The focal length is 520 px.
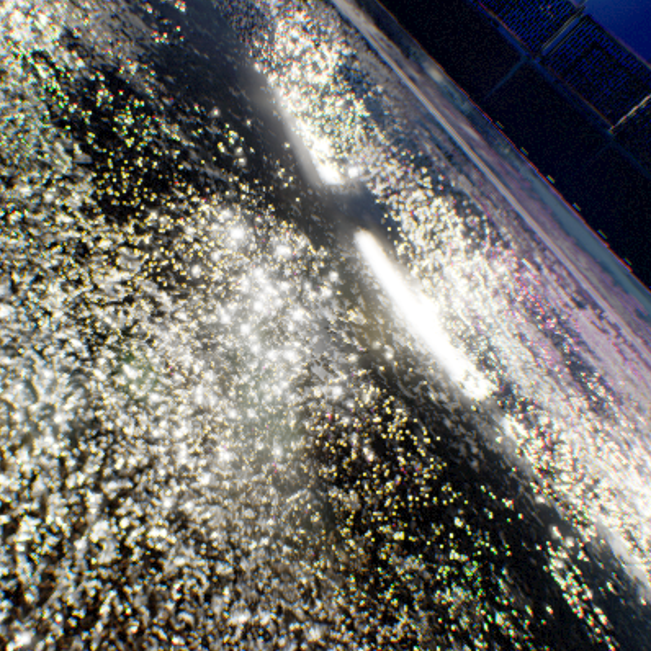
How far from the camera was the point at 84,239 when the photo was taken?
951 mm

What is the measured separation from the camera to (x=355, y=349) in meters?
1.41

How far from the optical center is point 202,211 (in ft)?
4.32

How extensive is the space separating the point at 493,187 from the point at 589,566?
15.1ft

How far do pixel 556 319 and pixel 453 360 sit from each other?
1882 millimetres

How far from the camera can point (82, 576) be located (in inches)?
22.8

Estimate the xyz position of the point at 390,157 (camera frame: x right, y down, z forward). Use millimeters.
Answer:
(363, -988, 3226)

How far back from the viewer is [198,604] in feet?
2.17

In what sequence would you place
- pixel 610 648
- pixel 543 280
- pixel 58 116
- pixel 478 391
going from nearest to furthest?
pixel 58 116 → pixel 610 648 → pixel 478 391 → pixel 543 280

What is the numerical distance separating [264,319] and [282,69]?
83.7 inches

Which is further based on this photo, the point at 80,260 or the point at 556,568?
the point at 556,568

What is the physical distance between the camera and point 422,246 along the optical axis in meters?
2.48

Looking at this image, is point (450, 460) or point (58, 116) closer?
point (58, 116)

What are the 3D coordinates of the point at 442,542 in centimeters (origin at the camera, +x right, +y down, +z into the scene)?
(24, 46, 113)

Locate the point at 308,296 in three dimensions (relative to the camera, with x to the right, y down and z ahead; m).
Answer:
(-0.05, -0.07, 1.42)

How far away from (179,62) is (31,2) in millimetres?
552

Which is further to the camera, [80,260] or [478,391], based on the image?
[478,391]

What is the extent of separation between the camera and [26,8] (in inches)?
53.8

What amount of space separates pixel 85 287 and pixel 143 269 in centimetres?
15

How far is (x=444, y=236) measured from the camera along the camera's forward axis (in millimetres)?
2872

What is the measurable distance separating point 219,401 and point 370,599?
42 cm

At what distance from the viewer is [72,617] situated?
55 cm

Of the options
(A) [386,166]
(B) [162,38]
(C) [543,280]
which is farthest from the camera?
(C) [543,280]
